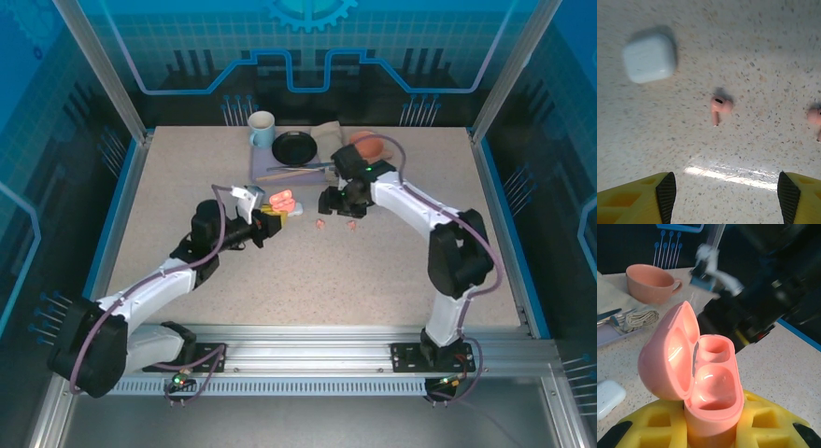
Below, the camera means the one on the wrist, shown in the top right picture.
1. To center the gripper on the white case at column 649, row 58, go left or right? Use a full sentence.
Measured against the claw, the white case at column 649, row 58 lies left.
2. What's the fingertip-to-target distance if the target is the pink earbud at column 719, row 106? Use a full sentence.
The straight-line distance between the gripper tips and the pink earbud at column 719, row 106 is 9.5 centimeters.
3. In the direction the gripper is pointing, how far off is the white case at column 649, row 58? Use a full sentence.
The axial distance from the jaws to the white case at column 649, row 58 is 11.9 centimeters.
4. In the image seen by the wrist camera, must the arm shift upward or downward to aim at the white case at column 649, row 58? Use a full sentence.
Per the wrist feed, pointing the jaws at the white case at column 649, row 58 needs a move up.
